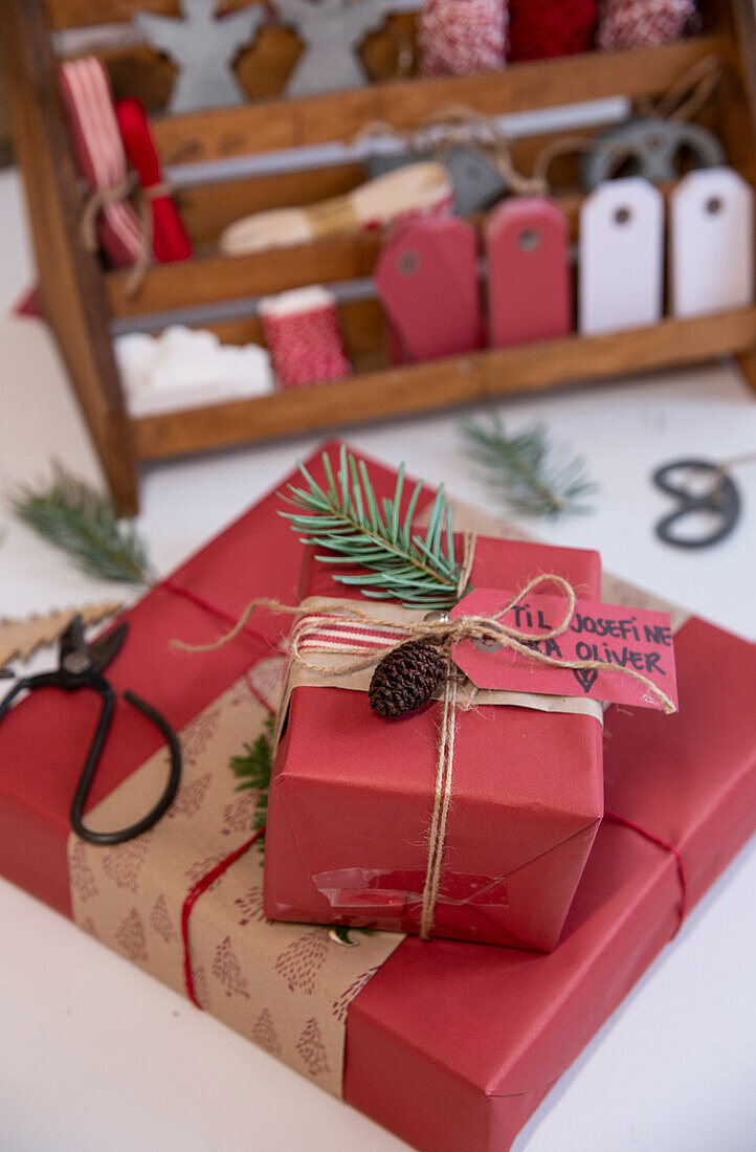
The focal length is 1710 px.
Need depth of the red gift tag seen at [572, 645] from the camera.

Roughly 21.9 inches from the viewpoint.

Of the red wrapped gift box seen at [390, 799] and the striped ribbon spool seen at [101, 153], which has the smaller depth?

The red wrapped gift box is closest.

Compute the depth of the fir sprig seen at [377, 534] in camera coordinates.

22.9 inches from the camera.

Checking: how far is the jute twine bow seen at [449, 686] from my camera right now?

It's about 21.6 inches away.

Nearer to camera: the spot at pixel [136, 272], or the spot at pixel [454, 593]?

Looks like the spot at pixel [454, 593].

farther from camera: the spot at pixel [603, 147] than the spot at pixel [649, 873]?

yep

distance from the fir sprig seen at [377, 534] to the striped ribbon spool seen at [101, 153]?

Just about 14.0 inches.

